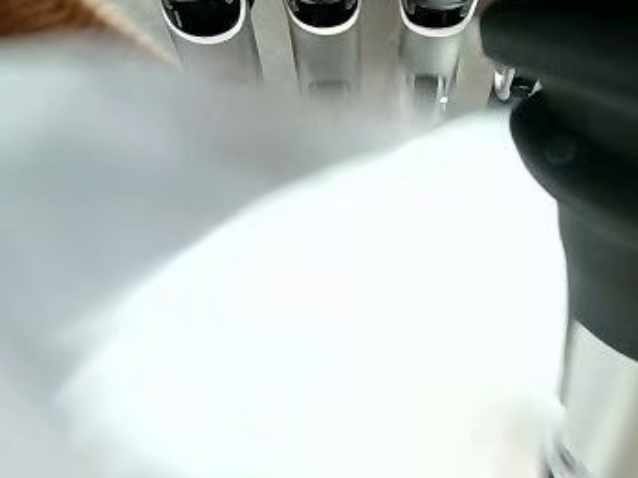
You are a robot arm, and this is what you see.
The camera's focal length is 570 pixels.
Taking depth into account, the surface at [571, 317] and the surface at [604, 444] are 34 mm apart.
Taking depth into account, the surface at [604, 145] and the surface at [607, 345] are 43 mm apart.
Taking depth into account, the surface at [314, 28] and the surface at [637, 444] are 117 mm apart.
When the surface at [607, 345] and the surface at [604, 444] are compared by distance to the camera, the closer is the surface at [607, 345].
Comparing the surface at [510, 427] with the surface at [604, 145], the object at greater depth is the surface at [510, 427].
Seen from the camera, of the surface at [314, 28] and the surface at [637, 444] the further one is the surface at [314, 28].
